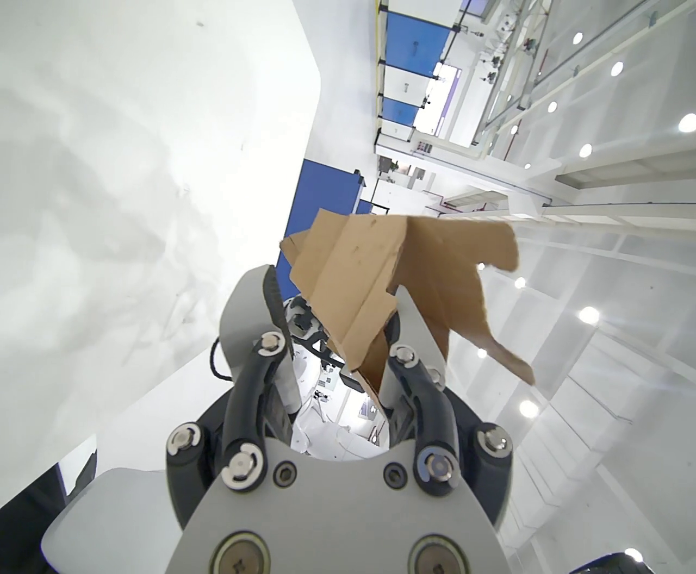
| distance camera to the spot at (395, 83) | 455 cm |
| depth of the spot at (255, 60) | 34 cm |
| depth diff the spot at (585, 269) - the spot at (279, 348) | 411 cm |
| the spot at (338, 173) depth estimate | 105 cm |
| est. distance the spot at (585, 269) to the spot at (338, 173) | 525 cm |
